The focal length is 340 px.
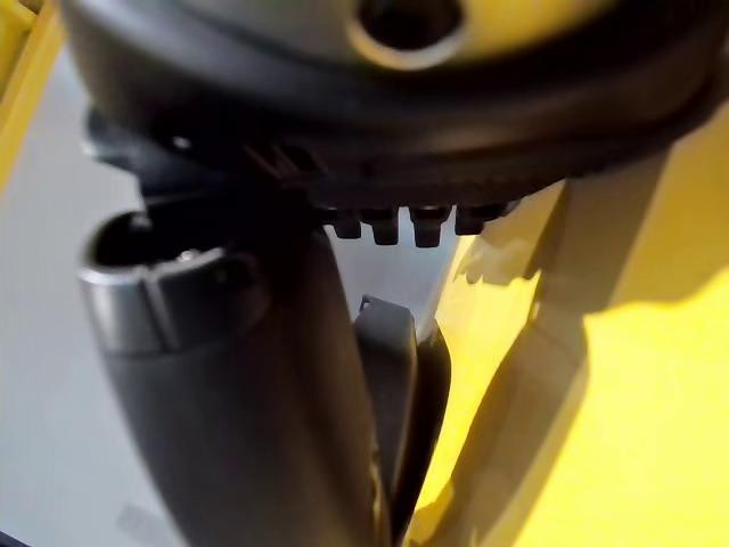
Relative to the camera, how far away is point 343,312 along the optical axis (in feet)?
0.187

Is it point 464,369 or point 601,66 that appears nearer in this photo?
point 601,66

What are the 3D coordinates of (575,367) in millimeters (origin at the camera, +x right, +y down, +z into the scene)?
(34, 14, 57)

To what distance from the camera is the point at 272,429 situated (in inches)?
1.87

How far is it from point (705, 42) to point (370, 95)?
45 mm

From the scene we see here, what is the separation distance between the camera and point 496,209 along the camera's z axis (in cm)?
9.4

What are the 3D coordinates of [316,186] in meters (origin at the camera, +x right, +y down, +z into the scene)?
(-0.010, -0.017, 0.061)

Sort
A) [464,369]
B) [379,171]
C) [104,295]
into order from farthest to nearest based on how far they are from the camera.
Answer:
[464,369]
[379,171]
[104,295]

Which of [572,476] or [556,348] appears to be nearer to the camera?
[572,476]

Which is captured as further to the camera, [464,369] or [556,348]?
[464,369]

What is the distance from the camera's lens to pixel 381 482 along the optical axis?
9.0 cm

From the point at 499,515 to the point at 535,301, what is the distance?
0.158ft

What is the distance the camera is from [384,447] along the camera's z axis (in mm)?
108

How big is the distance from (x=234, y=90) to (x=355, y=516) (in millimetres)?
81

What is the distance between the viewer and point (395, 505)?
0.101 m

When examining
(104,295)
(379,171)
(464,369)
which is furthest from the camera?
(464,369)

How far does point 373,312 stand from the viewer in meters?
0.173

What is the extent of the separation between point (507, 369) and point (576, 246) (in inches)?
1.28

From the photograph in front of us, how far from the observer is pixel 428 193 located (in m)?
0.072

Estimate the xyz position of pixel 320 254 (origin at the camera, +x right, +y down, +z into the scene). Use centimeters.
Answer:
(-0.7, -0.4, 4.9)

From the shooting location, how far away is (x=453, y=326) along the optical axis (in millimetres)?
137

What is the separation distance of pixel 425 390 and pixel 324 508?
0.235 feet

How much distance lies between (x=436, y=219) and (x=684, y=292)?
7.7cm
